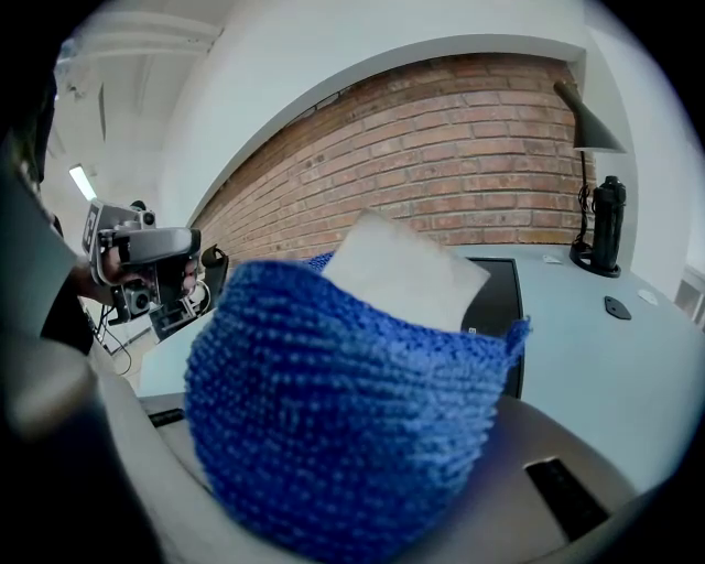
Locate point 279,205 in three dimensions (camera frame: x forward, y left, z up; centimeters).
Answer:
(84.4, 40.8, 41.8)

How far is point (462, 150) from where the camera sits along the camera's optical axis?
1.301ft

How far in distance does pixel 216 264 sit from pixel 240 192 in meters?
0.615

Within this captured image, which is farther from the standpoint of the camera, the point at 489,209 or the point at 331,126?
the point at 331,126

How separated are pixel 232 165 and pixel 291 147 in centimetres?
45.7

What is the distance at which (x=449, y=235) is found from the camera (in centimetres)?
53.0

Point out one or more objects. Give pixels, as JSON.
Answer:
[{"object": "phone", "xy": [618, 308]}, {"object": "cloth", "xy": [342, 419]}]

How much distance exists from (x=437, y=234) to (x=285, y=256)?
0.834m

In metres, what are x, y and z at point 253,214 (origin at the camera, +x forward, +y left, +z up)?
(0.978, 0.656, 0.440)

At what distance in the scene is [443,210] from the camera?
1.668 ft

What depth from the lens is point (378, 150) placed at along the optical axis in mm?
518

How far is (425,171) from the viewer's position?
18.93 inches

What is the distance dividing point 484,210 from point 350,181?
50.5 centimetres

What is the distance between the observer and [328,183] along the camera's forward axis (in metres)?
0.663

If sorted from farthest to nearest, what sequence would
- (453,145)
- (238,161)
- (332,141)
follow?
(238,161)
(332,141)
(453,145)

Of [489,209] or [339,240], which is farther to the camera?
[339,240]

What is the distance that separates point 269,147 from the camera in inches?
28.02

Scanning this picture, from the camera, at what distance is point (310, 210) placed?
2.514 ft
